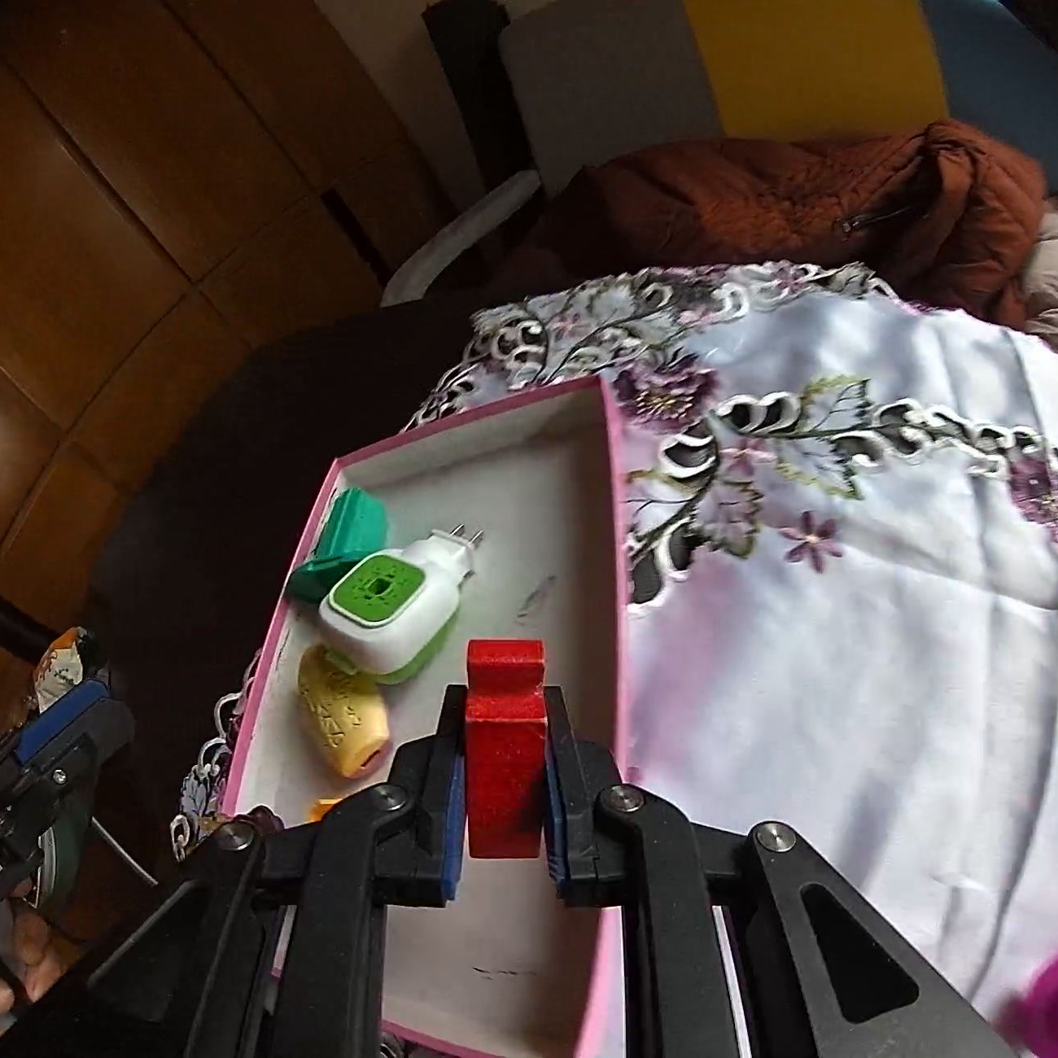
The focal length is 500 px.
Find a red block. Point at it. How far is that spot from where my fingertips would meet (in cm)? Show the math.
Where the fingertips would meet: at (504, 707), depth: about 12.9 cm
Red block: at (505, 670), depth: about 10.0 cm
Ahead = object depth - fingertip depth = 10.0 - 12.9 = -2.9 cm
Right of the fingertips: about 0.0 cm
Down from the fingertips: about -1.6 cm
Straight-line distance = sqrt(ahead^2 + right^2 + down^2) = sqrt((-2.9)^2 + 0.0^2 + (-1.6)^2) = 3.3 cm
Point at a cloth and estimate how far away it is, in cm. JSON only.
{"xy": [772, 207], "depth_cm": 38.3}
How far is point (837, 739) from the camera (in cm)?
14.2
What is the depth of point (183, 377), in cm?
79.8
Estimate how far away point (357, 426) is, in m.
0.401
